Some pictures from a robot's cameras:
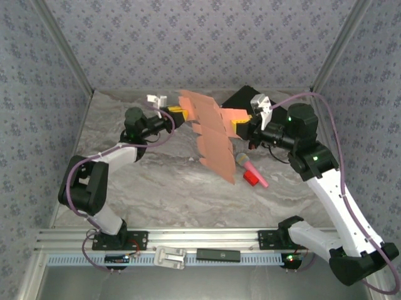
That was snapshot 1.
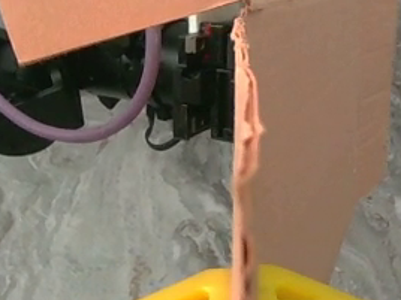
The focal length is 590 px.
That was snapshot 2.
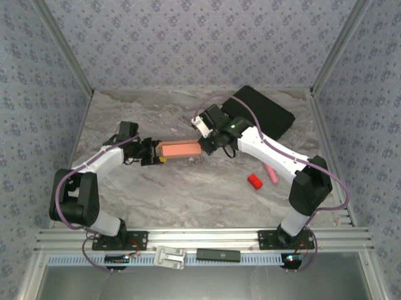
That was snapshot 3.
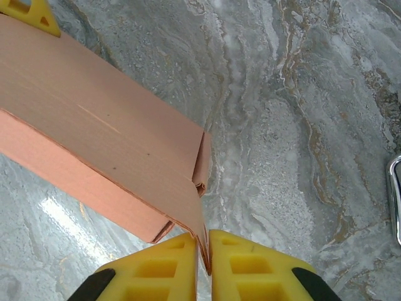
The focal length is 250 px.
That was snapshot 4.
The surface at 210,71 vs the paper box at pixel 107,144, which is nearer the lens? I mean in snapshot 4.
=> Looks like the paper box at pixel 107,144.
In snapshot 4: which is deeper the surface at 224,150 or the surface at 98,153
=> I'd go with the surface at 224,150.
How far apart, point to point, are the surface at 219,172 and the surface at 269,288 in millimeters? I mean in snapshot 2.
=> Roughly 576 millimeters in a straight line.
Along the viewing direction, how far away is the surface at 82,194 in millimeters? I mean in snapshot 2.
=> That's 691 millimeters.
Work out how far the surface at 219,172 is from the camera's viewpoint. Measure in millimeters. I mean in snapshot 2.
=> It's about 661 millimeters away.
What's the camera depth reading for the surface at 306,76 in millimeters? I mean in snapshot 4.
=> Its depth is about 269 millimeters.
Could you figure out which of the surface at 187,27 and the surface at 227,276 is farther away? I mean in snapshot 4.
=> The surface at 187,27 is farther.
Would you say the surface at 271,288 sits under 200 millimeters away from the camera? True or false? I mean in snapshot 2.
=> True.
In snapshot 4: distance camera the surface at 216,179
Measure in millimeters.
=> 257 millimeters.
